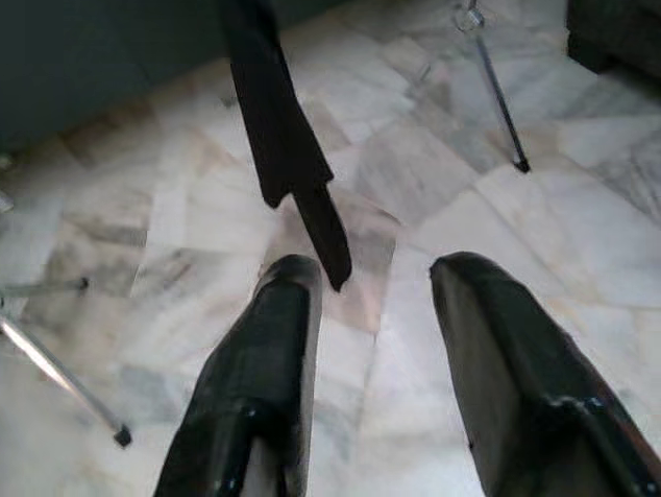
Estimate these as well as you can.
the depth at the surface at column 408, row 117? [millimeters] 1217mm.
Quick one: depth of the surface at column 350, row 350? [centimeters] 87.4cm.
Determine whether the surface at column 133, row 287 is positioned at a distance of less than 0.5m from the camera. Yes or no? No.
